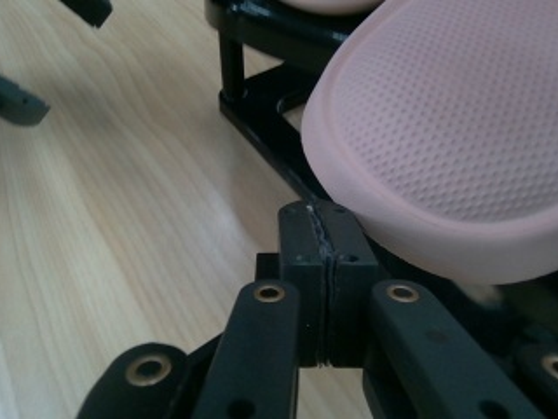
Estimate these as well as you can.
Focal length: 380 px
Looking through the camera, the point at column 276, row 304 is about 6.8 cm away.
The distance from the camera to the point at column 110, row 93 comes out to 30.3 cm.
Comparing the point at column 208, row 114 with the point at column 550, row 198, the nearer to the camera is the point at column 550, row 198.
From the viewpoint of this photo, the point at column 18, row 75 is 31.3 cm away.
